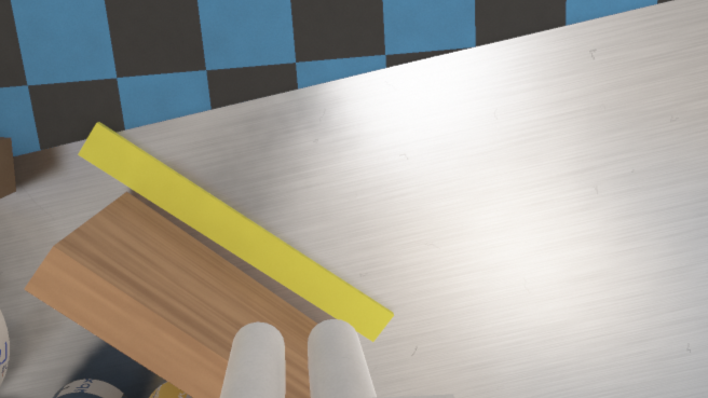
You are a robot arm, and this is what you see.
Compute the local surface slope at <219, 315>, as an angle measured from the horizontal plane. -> 90°.
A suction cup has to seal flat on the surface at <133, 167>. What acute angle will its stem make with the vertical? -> 0°.
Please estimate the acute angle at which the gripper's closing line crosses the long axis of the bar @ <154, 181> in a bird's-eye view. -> 36°.
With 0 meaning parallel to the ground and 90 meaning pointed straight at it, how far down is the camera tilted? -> 76°.
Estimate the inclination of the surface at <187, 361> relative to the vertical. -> 90°.
